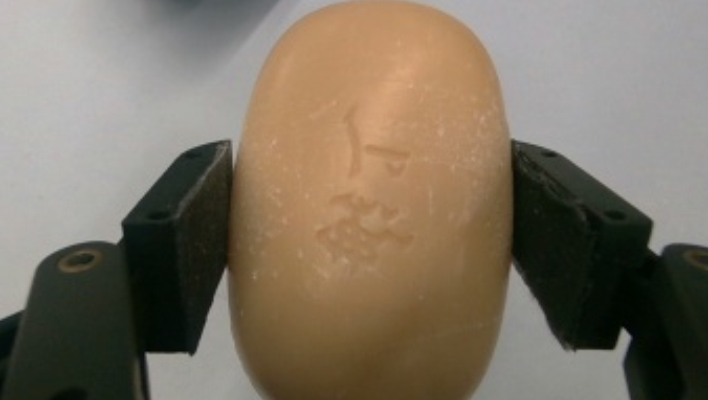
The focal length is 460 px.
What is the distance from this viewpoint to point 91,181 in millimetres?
202

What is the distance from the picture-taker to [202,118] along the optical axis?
0.675 feet

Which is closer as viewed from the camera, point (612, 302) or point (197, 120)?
point (612, 302)

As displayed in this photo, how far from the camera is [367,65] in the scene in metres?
0.092

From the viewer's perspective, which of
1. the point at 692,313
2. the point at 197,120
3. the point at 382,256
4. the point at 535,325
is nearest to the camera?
the point at 692,313

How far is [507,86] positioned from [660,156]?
69mm

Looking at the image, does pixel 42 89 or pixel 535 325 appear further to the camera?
pixel 42 89

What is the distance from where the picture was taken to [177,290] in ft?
0.247

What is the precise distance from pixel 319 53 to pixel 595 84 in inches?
6.16

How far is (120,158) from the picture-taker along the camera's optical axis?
0.668 feet

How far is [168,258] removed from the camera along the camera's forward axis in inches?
2.88

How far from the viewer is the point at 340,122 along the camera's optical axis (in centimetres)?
8.8

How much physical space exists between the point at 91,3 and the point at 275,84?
0.183 metres

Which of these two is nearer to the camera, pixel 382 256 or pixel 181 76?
pixel 382 256

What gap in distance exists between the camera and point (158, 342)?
7.8 centimetres

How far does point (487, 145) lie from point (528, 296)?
11.5cm

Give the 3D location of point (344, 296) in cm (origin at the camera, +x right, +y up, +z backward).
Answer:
(-0.2, -1.7, -8.2)

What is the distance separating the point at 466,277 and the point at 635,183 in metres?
0.145

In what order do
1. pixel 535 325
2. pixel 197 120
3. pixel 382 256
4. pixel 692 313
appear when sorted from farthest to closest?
pixel 197 120, pixel 535 325, pixel 382 256, pixel 692 313

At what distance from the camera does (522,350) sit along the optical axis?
184mm

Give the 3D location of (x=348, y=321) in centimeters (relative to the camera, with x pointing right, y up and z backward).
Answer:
(-0.1, -2.2, -8.2)

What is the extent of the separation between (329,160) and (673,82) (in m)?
0.188

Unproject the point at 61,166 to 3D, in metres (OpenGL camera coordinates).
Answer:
(-0.136, 0.015, -0.204)
